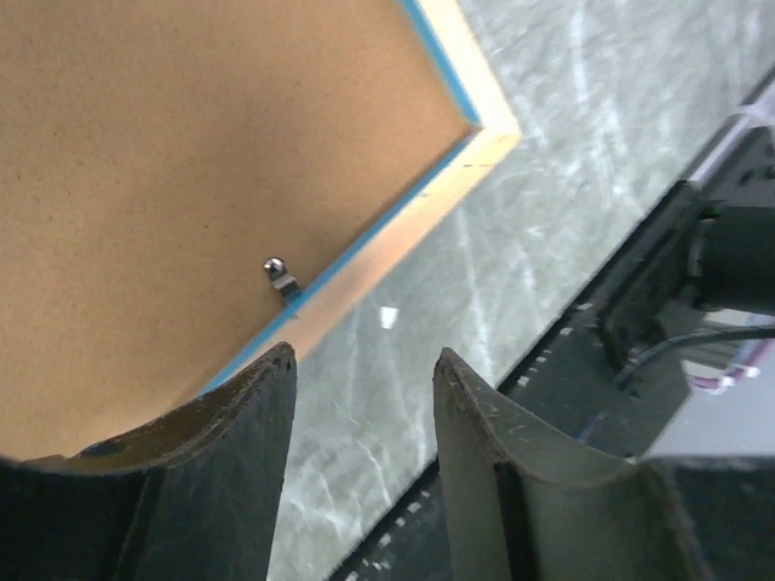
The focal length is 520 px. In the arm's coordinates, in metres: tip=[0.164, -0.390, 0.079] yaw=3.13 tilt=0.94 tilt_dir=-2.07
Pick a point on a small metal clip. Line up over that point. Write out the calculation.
Small metal clip: pixel (282, 279)
Spot straight below the gripper: (287, 326)
Offset right in the image ≈ -0.001 m
Offset up in the image ≈ 0.018 m
Image right, in the arm's axes = (cos(yaw), sin(yaw)) = (cos(3.13), sin(3.13)) = (-1.000, 0.012)
Image up, in the arm's axes = (-sin(yaw), cos(yaw)) = (-0.012, -1.000)
Move = offset right · image right + offset up · image up = -0.001 · (-1.000, 0.012) + 0.018 · (-0.012, -1.000) = (0.001, -0.018) m
New position = tip + move = (0.164, -0.390) + (0.001, -0.018) = (0.165, -0.408) m
Length of the move = √(0.001² + (-0.018)²) = 0.018 m
Already lined up (within 0.02 m)? 0.018 < 0.02, so yes
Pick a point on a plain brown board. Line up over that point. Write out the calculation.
Plain brown board: pixel (128, 144)
Spot straight below the gripper: (287, 326)
Offset right in the image ≈ -0.053 m
Offset up in the image ≈ 0.062 m
Image right, in the arm's axes = (cos(yaw), sin(yaw)) = (cos(3.13), sin(3.13)) = (-1.000, 0.012)
Image up, in the arm's axes = (-sin(yaw), cos(yaw)) = (-0.012, -1.000)
Move = offset right · image right + offset up · image up = -0.053 · (-1.000, 0.012) + 0.062 · (-0.012, -1.000) = (0.052, -0.063) m
New position = tip + move = (0.164, -0.390) + (0.052, -0.063) = (0.216, -0.453) m
Length of the move = √(0.052² + (-0.063)²) = 0.082 m
Already lined up (within 0.02 m)? 0.082 ≥ 0.02, so no
